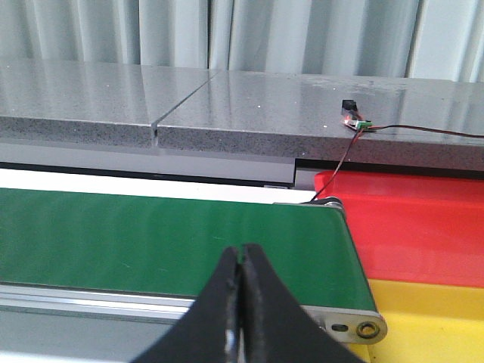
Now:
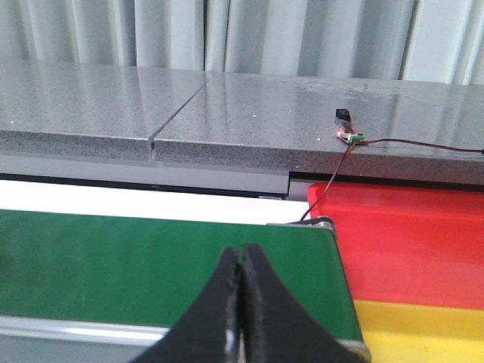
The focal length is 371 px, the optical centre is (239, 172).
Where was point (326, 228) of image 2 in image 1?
[335, 208]
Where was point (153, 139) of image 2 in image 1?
[156, 125]
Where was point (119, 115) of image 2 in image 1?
[122, 105]
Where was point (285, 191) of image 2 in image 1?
[291, 180]
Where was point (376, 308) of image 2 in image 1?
[388, 288]
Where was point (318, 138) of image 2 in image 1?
[325, 126]
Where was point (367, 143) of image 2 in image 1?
[375, 129]
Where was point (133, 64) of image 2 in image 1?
[137, 63]
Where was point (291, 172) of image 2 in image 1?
[297, 160]
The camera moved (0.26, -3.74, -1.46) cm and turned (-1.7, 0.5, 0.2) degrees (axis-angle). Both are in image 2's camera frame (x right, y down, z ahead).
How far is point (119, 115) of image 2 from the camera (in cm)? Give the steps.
In image 1: (122, 105)
Lens distortion: small
Without the rotation = (122, 105) rotated by (1.7, -0.5, -0.2) degrees = (117, 94)
Disparity in y = 94 − 115 = -21 px
Pixels from centre = 94 − 172 = -78 px
Depth = (focal length × move down − pixels from centre × move ahead) ÷ disparity = (371 × (-3.74) − (-78) × (-1.46)) ÷ (-21) = (-1387.54 − 113.88) ÷ (-21) = -1501.42 ÷ (-21) = 71.5 cm
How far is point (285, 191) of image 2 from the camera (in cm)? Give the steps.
In image 1: (291, 180)
Lens distortion: small
Without the rotation = (291, 180) rotated by (1.7, -0.5, -0.2) degrees = (288, 169)
Disparity in y = 169 − 191 = -22 px
Pixels from centre = 169 − 172 = -3 px
Depth = (focal length × move down − pixels from centre × move ahead) ÷ disparity = (371 × (-3.74) − (-3) × (-1.46)) ÷ (-22) = (-1387.54 − 4.38) ÷ (-22) = -1391.92 ÷ (-22) = 63.3 cm
